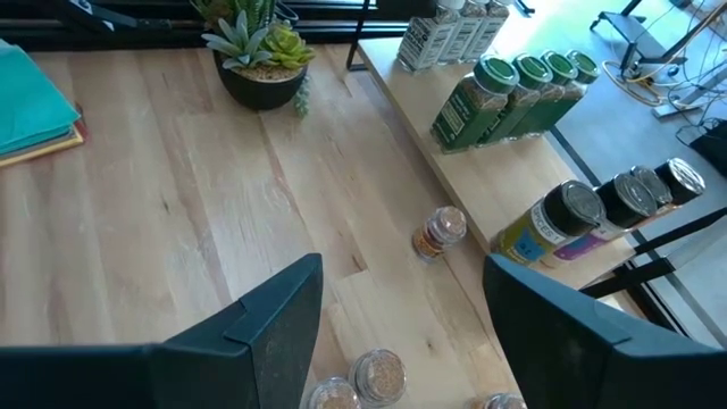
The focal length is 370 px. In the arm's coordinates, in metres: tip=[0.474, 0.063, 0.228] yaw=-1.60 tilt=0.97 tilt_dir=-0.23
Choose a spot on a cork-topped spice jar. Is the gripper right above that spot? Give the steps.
Cork-topped spice jar: at (336, 390)
Going straight down, the gripper lands at: (301, 380)
Error right in the picture ≈ 0.017 m
Error up in the picture ≈ -0.012 m
Picture right, in the arm's axes = (cos(yaw), sin(yaw)) = (cos(-1.60), sin(-1.60)) = (-0.029, -1.000)
Picture up, in the arm's axes = (-sin(yaw), cos(yaw)) = (1.000, -0.029)
Move = error right × picture right + error up × picture up = 0.017 × (-0.029, -1.000) + (-0.012) × (1.000, -0.029) = (-0.012, -0.017) m
Target = tip + move = (0.474, 0.063) + (-0.012, -0.017) = (0.462, 0.046) m
Length of the move = √((-0.012)² + (-0.017)²) = 0.021 m
Lined up (within 0.02 m)? 0.021 ≥ 0.02, so no
